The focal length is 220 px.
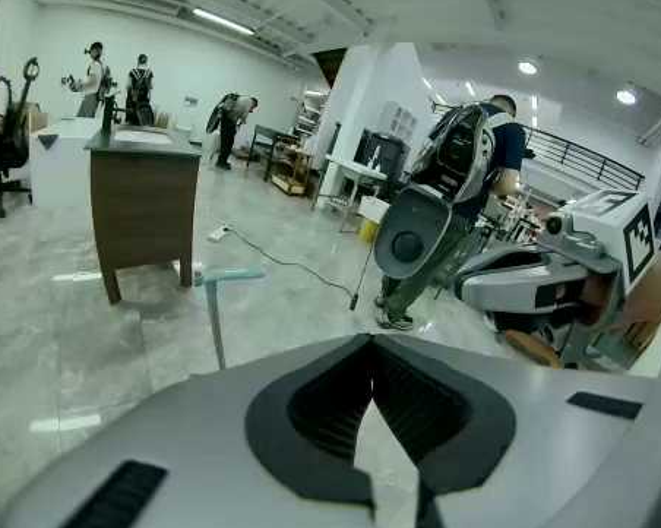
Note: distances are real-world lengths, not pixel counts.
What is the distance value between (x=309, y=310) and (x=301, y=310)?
4.5 cm

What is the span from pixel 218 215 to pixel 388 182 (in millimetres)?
2054

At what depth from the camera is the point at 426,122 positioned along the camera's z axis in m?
4.382

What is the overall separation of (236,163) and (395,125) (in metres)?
3.310

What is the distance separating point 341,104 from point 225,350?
3.727 meters

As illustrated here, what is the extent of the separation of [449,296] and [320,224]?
5.363 ft

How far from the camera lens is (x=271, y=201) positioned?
277.8cm

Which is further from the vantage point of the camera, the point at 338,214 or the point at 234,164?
the point at 234,164

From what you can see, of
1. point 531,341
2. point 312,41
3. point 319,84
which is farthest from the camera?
point 319,84

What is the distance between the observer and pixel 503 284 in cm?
13.0

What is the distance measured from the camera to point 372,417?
35.66 inches

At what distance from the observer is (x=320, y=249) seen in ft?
6.841

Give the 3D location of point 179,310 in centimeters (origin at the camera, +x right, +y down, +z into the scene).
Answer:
(-77.1, 25.5, 105.9)

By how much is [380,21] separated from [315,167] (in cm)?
247.5

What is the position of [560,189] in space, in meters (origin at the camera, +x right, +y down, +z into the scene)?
(6.180, -1.797, 3.823)

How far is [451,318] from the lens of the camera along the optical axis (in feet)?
5.426

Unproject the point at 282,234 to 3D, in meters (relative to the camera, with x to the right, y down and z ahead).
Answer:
(-0.458, -0.273, 2.114)

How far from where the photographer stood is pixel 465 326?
1.586 meters

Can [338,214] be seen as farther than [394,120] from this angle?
No

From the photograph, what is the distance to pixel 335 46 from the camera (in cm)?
268.0

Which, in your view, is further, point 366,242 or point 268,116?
point 268,116

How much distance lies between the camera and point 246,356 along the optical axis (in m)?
1.001

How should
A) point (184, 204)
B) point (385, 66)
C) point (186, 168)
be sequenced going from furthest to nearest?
1. point (385, 66)
2. point (184, 204)
3. point (186, 168)
